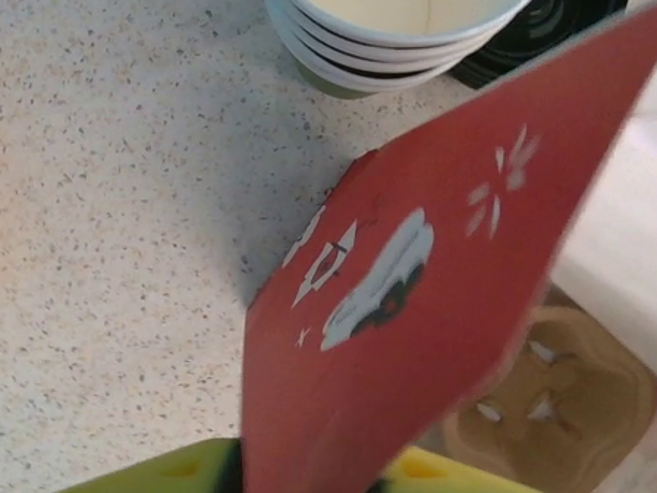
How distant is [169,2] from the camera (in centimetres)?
31.9

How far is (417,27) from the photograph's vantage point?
25.8cm

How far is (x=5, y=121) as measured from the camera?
318mm

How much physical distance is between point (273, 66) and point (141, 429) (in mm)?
230

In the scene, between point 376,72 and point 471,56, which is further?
point 471,56

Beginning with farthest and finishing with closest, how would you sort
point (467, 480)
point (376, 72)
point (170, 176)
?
point (170, 176)
point (376, 72)
point (467, 480)

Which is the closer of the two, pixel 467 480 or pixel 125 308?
pixel 467 480

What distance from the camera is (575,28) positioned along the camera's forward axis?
0.29 metres

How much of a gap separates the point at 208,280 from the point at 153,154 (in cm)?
8.0

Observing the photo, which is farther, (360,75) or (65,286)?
(65,286)

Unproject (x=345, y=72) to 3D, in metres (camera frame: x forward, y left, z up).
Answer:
(0.205, -0.006, 0.062)

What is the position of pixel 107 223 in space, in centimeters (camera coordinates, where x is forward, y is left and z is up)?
(32.7, 13.0, 1.3)

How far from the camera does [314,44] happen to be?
19.1 centimetres

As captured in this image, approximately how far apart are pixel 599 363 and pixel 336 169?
178 mm

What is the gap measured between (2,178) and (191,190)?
4.36 inches

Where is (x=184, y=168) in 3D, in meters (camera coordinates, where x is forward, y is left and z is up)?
(0.328, 0.084, 0.045)

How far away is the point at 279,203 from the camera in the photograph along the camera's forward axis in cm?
33.3

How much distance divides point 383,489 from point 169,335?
282 mm

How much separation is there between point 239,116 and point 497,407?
22.7 centimetres

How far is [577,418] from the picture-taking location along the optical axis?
33.3 cm

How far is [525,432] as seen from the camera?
1.130ft

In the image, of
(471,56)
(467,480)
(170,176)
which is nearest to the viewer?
(467,480)

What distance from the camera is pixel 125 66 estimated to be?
0.32 metres
